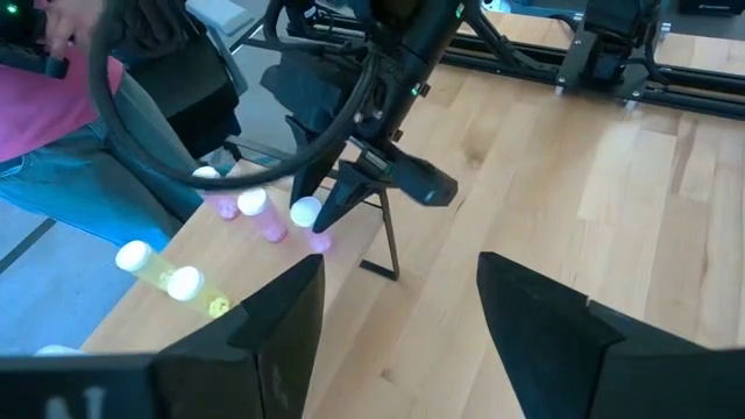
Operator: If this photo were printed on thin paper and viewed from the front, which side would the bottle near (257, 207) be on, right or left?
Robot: Left
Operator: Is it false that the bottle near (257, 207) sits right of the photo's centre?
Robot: Yes
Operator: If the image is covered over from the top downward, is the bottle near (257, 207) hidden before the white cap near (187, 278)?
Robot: Yes
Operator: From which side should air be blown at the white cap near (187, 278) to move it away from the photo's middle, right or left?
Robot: Right
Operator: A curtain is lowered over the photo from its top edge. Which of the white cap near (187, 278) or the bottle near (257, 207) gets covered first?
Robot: The bottle
